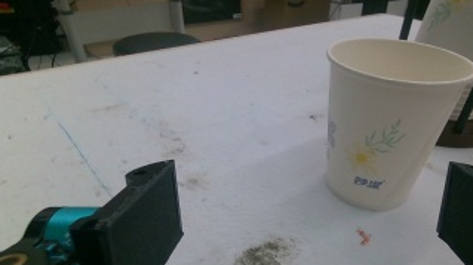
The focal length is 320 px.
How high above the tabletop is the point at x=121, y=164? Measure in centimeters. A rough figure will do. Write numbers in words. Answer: Zero centimetres
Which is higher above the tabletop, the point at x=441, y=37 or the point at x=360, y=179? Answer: The point at x=441, y=37
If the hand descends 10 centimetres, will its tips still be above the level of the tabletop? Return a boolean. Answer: False
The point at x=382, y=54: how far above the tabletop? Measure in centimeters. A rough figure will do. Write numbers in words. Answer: Seven centimetres
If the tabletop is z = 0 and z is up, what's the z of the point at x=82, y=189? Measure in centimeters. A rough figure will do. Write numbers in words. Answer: Zero centimetres
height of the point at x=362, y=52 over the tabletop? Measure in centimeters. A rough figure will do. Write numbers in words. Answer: Seven centimetres
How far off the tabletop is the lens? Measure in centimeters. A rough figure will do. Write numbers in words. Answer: Thirteen centimetres
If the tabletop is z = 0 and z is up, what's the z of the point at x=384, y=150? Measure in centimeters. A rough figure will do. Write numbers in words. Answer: Four centimetres
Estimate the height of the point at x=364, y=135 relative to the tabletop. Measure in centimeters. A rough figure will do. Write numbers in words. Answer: Five centimetres
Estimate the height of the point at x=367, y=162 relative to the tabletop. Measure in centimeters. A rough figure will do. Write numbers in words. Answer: Three centimetres
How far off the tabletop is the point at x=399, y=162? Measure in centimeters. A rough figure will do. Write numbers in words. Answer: Three centimetres
